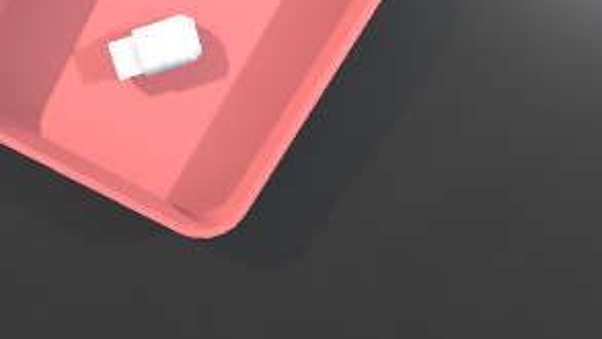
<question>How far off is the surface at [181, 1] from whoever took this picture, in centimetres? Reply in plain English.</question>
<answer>The estimated depth of the surface at [181, 1] from the camera is 35.3 cm.</answer>
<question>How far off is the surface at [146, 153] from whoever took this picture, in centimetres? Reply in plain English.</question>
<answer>The estimated depth of the surface at [146, 153] from the camera is 37.7 cm.</answer>
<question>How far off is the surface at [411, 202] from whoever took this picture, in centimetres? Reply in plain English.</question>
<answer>The estimated depth of the surface at [411, 202] from the camera is 43.3 cm.</answer>
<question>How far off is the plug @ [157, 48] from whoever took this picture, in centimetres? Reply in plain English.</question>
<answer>The estimated depth of the plug @ [157, 48] from the camera is 34.3 cm.</answer>
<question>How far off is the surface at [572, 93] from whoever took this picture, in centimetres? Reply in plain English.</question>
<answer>The estimated depth of the surface at [572, 93] from the camera is 43.1 cm.</answer>
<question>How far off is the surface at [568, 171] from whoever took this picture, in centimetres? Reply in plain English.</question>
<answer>The estimated depth of the surface at [568, 171] from the camera is 44.9 cm.</answer>
